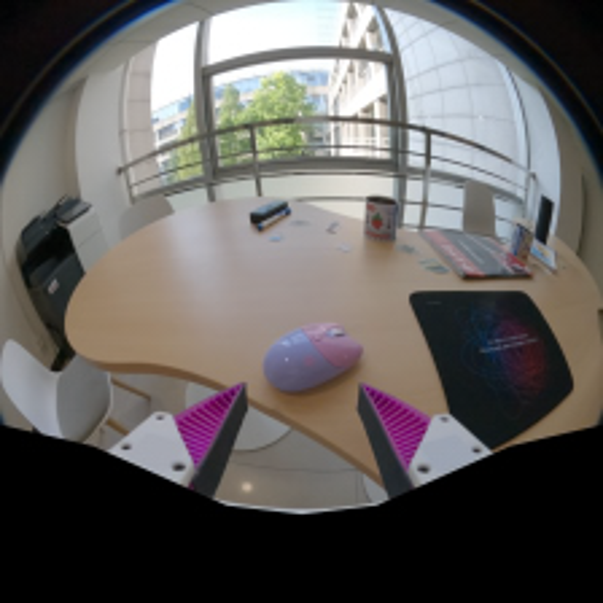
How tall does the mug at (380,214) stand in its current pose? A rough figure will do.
Its top is 8 centimetres up.

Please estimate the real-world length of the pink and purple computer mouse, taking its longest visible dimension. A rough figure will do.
Roughly 9 centimetres at its longest.

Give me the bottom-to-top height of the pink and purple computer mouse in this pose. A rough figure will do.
Its top is 4 centimetres up.

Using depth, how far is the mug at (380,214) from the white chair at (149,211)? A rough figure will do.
Looks like 125 centimetres.

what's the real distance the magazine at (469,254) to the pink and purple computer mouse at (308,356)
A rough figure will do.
About 44 centimetres, straight-line.

